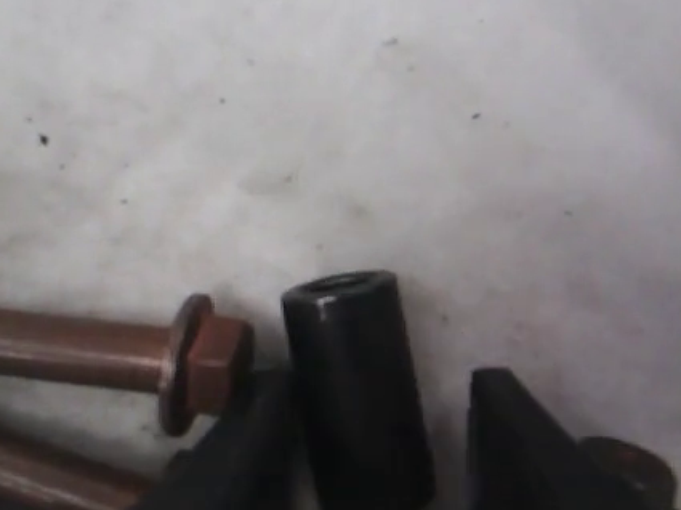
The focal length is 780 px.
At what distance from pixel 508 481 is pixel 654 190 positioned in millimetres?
57

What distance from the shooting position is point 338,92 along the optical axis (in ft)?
0.406

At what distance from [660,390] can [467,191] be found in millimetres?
46

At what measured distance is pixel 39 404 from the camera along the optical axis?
0.128 m

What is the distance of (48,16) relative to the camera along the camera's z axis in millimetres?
123

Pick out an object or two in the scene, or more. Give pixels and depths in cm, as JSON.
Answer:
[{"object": "black sleeve", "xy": [356, 396], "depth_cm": 11.2}]

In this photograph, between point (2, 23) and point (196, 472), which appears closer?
point (196, 472)

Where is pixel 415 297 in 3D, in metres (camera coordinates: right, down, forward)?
(0.012, 0.007, 0.126)

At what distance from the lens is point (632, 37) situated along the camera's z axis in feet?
0.403

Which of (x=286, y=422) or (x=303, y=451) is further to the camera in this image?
(x=303, y=451)

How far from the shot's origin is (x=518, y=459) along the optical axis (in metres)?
0.091

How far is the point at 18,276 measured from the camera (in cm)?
12.6

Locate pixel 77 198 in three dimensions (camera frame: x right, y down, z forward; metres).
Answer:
(-0.041, -0.009, 0.125)

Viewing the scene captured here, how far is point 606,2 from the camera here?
0.122 m

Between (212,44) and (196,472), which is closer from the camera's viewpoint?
(196,472)

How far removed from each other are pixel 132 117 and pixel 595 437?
3.51 inches

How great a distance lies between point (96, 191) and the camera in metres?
0.125

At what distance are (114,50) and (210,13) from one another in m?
0.016
